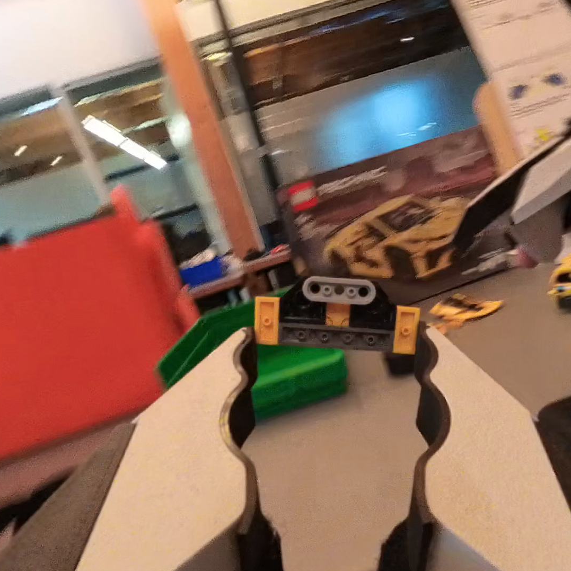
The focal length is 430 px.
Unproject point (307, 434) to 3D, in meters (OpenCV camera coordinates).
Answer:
(0.024, 0.158, 0.424)

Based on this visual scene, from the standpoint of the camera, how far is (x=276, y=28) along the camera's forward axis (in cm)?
429.9

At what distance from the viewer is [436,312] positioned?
0.645 meters

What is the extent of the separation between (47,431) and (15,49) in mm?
4182

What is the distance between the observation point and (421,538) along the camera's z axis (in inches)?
2.53

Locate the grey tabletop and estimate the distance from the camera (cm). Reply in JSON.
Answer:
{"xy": [565, 356], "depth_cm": 39.4}

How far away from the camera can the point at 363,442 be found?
14.48 inches

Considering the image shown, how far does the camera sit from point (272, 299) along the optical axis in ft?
0.473

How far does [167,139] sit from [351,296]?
15.111 feet

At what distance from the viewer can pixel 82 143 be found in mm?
4237

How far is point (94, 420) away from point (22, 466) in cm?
10.8

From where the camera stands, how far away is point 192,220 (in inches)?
173.35

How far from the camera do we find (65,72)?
13.238ft

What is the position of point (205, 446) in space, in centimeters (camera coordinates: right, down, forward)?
(-1.6, 3.3, 8.3)

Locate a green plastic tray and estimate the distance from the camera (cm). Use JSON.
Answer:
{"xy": [300, 378], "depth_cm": 47.2}

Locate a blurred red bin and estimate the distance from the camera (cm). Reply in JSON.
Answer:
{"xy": [8, 345], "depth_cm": 63.1}

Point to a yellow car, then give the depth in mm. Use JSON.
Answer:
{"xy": [388, 224], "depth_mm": 767}
